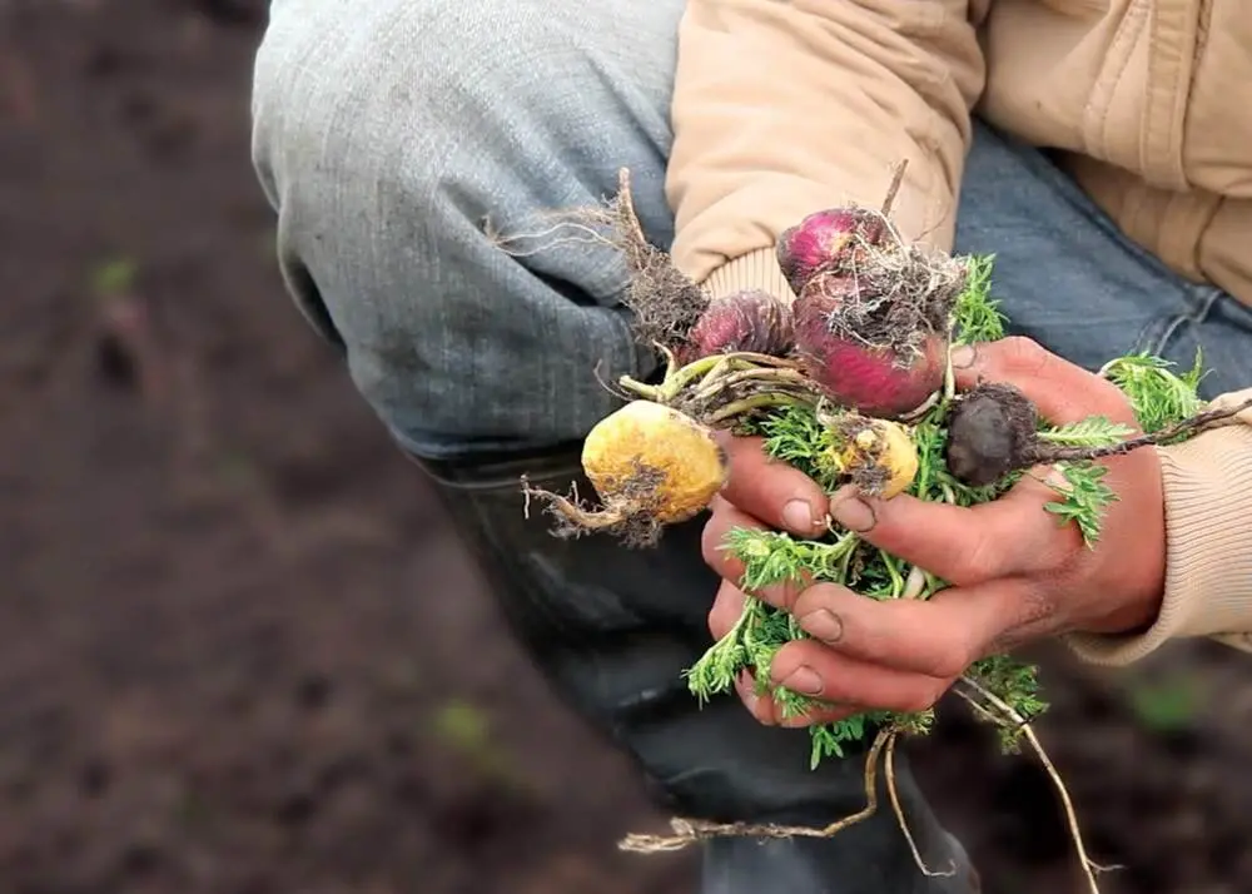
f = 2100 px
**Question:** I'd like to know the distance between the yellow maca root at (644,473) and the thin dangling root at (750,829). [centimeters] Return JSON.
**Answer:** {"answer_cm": 20.6}

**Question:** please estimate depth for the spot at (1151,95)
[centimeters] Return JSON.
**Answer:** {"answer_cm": 84.2}

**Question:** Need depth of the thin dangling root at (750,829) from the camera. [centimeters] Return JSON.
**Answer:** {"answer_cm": 83.3}

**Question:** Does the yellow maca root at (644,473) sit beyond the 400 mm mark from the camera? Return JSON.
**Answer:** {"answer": true}

